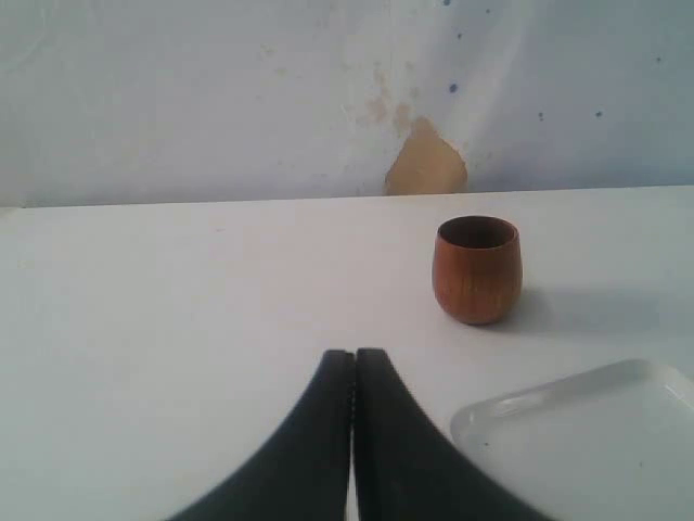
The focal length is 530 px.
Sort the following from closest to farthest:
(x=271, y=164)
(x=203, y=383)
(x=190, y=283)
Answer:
(x=203, y=383), (x=190, y=283), (x=271, y=164)

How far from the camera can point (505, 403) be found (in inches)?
14.64

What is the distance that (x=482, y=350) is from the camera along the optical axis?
0.424 m

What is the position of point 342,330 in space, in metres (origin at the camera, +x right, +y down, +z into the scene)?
(-0.002, 0.081, 0.459)

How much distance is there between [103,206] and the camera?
734 millimetres

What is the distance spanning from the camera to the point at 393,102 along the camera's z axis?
2.147 feet

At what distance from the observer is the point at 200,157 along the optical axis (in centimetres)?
71.6

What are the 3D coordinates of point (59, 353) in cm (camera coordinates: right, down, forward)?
(-24.5, 10.0, 46.2)

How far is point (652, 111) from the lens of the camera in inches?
25.28

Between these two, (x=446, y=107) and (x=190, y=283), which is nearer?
(x=190, y=283)

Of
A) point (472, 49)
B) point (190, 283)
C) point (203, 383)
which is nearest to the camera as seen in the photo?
point (203, 383)

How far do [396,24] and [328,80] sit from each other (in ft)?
0.335

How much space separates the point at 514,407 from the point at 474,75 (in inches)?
15.76

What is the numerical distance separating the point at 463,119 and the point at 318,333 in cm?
34.8

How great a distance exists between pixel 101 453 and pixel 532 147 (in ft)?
1.877

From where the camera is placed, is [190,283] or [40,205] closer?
[190,283]

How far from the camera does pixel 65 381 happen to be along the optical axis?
432 millimetres

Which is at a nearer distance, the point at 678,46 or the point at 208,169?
the point at 678,46

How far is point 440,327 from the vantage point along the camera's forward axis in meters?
0.452

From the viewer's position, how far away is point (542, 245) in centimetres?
55.8

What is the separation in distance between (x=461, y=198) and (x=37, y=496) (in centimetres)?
52.9

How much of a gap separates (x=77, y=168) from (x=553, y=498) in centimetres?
69.3

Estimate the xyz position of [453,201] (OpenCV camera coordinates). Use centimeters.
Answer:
(13.7, -4.4, 67.3)
